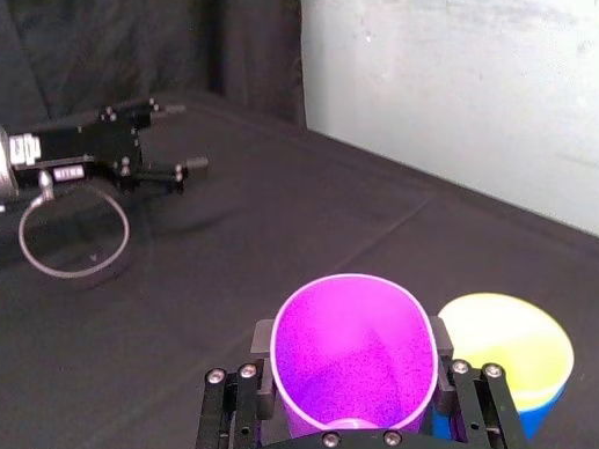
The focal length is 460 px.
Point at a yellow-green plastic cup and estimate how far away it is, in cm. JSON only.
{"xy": [508, 343], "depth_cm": 22.6}
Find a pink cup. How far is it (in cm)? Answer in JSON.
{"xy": [351, 343], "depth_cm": 18.9}
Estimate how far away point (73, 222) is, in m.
0.49
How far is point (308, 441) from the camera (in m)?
0.12
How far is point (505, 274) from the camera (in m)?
0.40
